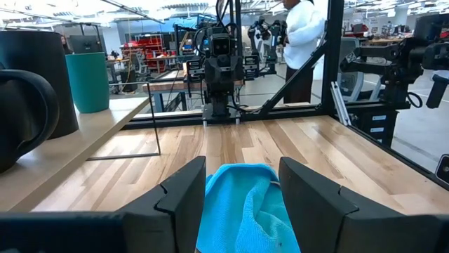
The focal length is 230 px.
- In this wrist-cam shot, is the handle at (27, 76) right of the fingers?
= No.
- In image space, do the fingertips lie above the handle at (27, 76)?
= No.
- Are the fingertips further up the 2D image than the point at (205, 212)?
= Yes.
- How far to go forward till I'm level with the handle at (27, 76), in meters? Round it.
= 0.11
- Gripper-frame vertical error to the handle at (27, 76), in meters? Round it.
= up 0.03
